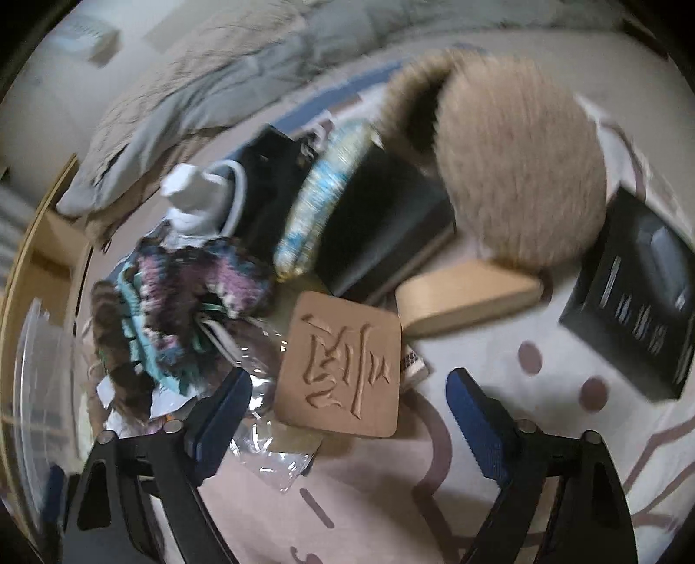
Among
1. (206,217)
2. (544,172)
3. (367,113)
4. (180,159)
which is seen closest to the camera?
(544,172)

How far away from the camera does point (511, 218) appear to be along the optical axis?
0.088 m

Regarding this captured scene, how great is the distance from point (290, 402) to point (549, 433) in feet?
0.463

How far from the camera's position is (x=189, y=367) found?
5.74 inches

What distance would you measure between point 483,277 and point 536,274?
3.2 cm

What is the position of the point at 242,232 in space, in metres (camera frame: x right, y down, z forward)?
(-0.067, -0.041, 0.155)

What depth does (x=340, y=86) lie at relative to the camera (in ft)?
0.973

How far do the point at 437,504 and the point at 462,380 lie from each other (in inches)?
3.54

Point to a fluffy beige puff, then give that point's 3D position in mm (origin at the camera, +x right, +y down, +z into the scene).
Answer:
(517, 173), at (61, -46, 77)

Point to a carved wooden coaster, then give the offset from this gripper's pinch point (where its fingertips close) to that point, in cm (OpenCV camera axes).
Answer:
(343, 365), offset (-0.4, -0.5, -0.4)

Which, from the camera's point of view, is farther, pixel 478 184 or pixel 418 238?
pixel 418 238

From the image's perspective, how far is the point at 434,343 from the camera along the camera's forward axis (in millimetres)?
154

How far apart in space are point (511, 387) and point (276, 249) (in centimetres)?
15.1

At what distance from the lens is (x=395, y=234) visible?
14.2 centimetres

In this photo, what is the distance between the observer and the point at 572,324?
0.357ft

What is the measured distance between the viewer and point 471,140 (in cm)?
7.5

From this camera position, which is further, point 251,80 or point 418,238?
point 251,80

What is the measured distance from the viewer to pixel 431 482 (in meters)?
0.123

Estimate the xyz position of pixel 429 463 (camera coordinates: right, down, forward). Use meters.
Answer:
(0.045, 0.095, 0.128)
